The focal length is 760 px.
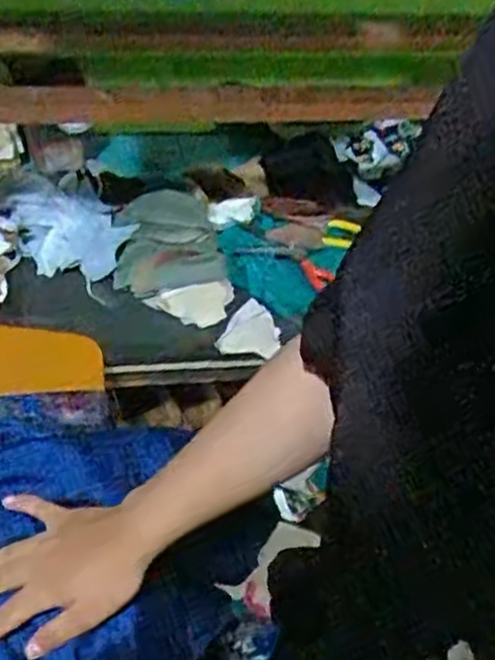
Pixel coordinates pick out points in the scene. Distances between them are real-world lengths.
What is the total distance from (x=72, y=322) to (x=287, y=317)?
256 mm

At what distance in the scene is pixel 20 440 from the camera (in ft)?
2.044

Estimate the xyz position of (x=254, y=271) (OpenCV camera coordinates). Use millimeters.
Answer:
(8, -72, 938)

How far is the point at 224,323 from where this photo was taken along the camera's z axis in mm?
899

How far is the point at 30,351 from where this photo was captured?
0.760 meters

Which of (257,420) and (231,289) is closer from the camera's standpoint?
(257,420)

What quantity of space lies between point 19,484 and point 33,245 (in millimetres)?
426

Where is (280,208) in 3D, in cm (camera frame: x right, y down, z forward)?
(4.1, -15.8, 100.3)

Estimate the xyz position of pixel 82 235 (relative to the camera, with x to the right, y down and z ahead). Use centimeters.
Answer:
(-20.8, -11.9, 94.4)

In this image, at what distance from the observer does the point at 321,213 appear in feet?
3.332

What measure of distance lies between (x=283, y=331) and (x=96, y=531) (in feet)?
1.379

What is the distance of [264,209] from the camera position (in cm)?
98.2

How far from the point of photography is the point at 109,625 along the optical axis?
0.521 m

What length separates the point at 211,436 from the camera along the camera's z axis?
520mm

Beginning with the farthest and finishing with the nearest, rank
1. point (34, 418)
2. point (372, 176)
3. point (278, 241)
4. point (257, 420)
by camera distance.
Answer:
point (372, 176), point (278, 241), point (34, 418), point (257, 420)

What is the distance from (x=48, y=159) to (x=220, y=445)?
63.9 centimetres

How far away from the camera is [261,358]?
2.914 ft

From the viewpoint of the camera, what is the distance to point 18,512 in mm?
563

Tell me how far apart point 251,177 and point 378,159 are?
0.181 metres

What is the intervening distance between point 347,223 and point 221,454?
22.06 inches

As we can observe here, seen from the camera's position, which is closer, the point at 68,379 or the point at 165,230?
the point at 68,379

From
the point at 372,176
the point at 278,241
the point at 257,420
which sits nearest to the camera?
the point at 257,420

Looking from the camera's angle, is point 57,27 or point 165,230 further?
point 165,230
